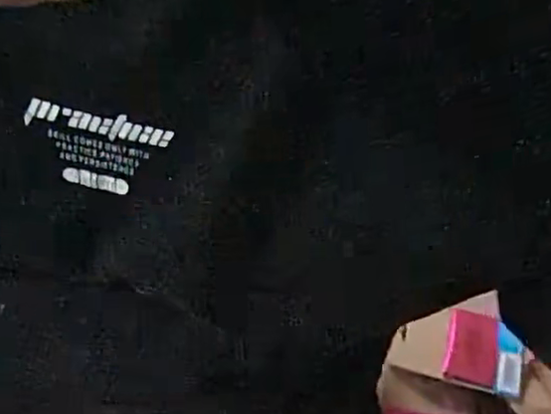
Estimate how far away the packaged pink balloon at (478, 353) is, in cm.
73.9
